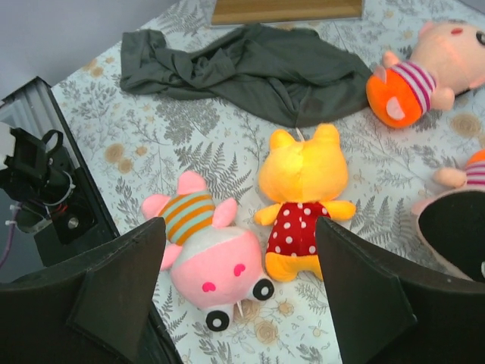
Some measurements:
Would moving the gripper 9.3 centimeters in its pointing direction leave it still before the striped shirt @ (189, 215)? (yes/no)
Yes.

